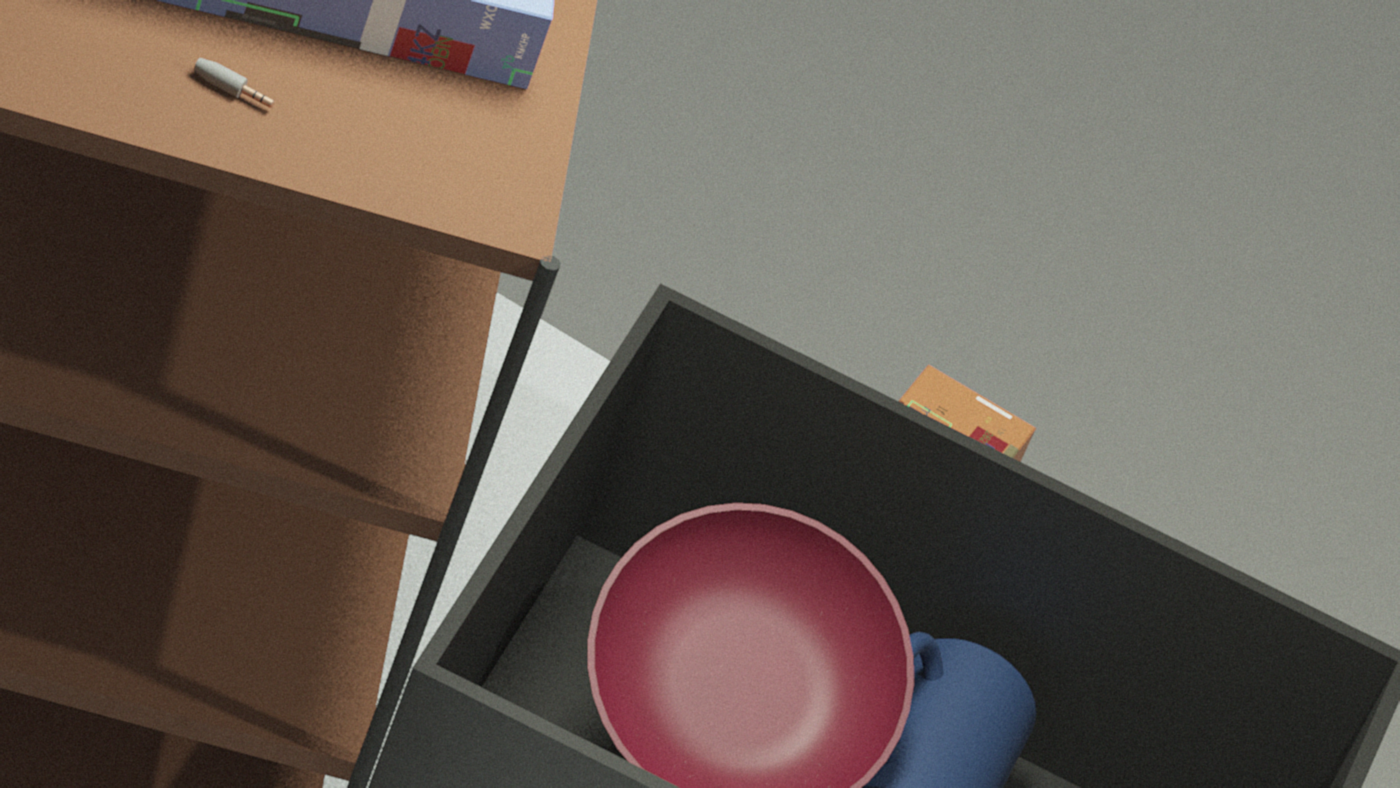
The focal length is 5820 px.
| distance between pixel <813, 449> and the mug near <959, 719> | 0.15 meters |
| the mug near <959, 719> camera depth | 2.76 meters |
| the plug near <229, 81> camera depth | 2.31 meters |
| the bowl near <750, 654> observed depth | 2.73 meters |
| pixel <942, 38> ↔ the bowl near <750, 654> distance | 2.01 meters |
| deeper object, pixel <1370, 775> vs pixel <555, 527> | Pixel <1370, 775> |
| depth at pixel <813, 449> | 2.79 meters |
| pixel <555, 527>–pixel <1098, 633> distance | 0.27 meters |
